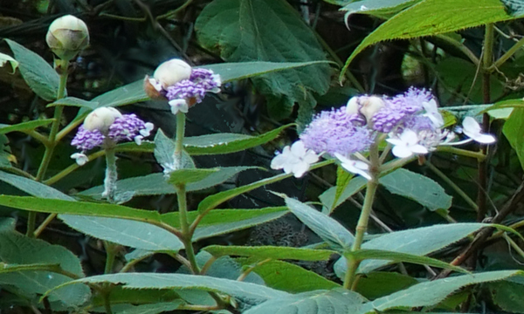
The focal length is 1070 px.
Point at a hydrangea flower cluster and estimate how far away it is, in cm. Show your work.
Location: (368, 127)
Endpoints: (272, 160), (473, 119)
Apparent span = √((473 − 272)² + (160 − 119)²) = 205 px
Actual span ≈ 10.8 cm
Distance from the camera = focal length × actual span / apparent span = 1070 × 10.8 / 205 = 56.4 cm
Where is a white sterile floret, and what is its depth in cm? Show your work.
Location: (294, 160)
Endpoints: (271, 164), (317, 155)
Apparent span = √((317 − 271)² + (164 − 155)²) = 47 px
Actual span ≈ 2.5 cm
Distance from the camera = focal length × actual span / apparent span = 1070 × 2.5 / 47 = 56.9 cm
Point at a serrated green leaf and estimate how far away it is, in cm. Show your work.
Location: (185, 283)
Endpoints: (51, 290), (286, 294)
Apparent span = √((286 − 51)² + (294 − 290)²) = 235 px
Actual span ≈ 12.1 cm
Distance from the camera = focal length × actual span / apparent span = 1070 × 12.1 / 235 = 55.1 cm
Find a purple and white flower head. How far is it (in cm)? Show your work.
Location: (107, 131)
Endpoints: (71, 141), (151, 123)
Apparent span = √((151 − 71)² + (141 − 123)²) = 82 px
Actual span ≈ 4.9 cm
Distance from the camera = focal length × actual span / apparent span = 1070 × 4.9 / 82 = 63.9 cm
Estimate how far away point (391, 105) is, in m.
0.565
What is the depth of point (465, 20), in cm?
63.4
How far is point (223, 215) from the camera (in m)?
0.656
